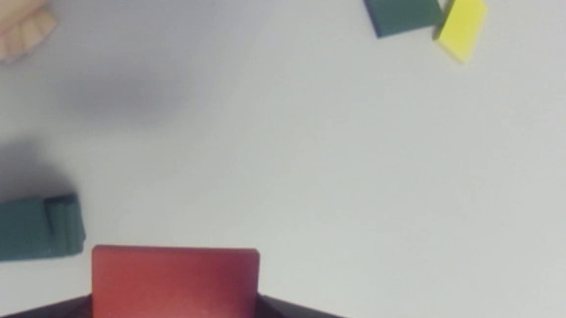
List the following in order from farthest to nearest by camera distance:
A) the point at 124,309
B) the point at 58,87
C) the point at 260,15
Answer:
1. the point at 260,15
2. the point at 58,87
3. the point at 124,309

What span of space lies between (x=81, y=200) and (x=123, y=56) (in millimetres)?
66

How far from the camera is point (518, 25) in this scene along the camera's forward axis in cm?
24.1

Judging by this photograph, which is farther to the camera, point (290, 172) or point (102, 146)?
point (290, 172)

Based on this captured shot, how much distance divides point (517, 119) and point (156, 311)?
22.2 cm

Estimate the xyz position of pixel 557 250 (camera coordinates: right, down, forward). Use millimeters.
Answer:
(189, 55, 255)

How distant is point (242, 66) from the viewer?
0.639 ft

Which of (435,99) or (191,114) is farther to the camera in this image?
(435,99)

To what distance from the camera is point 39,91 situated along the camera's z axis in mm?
171

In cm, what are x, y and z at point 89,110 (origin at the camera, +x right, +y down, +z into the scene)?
(-8.1, -2.2, 17.7)

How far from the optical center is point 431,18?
0.215 meters

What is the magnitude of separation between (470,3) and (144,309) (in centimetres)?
22.1

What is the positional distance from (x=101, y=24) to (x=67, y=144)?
55mm

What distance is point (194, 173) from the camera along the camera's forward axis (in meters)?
0.190

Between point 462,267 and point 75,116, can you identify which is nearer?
point 75,116

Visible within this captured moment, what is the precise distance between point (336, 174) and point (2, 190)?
0.151 metres

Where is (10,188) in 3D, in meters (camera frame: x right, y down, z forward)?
(-0.117, 0.012, 0.168)

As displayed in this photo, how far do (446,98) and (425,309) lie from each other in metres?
0.111

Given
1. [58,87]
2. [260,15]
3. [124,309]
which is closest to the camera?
[124,309]

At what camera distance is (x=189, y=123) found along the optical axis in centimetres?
18.9

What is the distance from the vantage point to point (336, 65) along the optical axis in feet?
0.679

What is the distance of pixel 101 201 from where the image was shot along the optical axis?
179 mm

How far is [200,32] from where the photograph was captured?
0.190 metres
